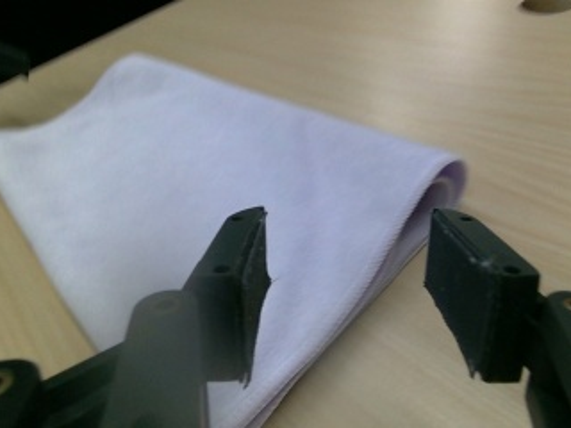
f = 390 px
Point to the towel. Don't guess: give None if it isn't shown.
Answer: (204, 179)
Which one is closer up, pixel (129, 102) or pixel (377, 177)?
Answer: pixel (377, 177)
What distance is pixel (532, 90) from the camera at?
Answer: 0.267 m
